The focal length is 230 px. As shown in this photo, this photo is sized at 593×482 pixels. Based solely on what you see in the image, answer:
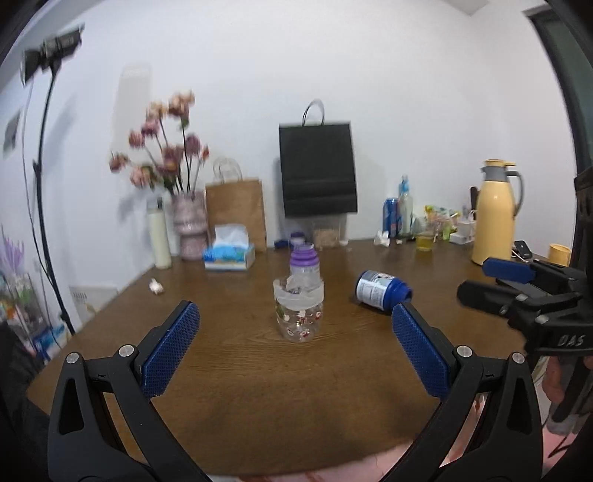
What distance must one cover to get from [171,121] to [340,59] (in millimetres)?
757

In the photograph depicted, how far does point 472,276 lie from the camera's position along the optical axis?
447 millimetres

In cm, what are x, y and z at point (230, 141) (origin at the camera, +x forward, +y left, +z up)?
(78.9, 24.4, 36.0)

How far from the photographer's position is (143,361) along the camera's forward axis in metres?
0.058

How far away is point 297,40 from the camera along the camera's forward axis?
2.353 feet

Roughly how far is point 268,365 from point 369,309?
213 millimetres

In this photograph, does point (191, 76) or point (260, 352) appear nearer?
point (260, 352)

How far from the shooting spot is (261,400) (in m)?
0.206

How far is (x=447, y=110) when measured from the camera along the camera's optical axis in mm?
859

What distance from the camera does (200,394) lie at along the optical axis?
206 millimetres

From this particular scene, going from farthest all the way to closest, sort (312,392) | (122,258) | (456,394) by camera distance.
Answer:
(122,258) > (312,392) > (456,394)

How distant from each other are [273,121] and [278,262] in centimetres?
52.7

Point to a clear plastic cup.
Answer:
(299, 313)

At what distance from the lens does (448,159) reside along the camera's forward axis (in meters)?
0.917

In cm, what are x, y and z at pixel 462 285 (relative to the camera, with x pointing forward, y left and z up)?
(11.7, -10.9, -3.2)

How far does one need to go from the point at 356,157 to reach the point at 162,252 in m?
0.803

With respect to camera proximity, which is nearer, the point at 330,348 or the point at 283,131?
the point at 330,348

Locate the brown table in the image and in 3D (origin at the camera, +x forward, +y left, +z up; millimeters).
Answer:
(241,371), at (253, 69, -174)

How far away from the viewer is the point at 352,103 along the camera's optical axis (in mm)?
811
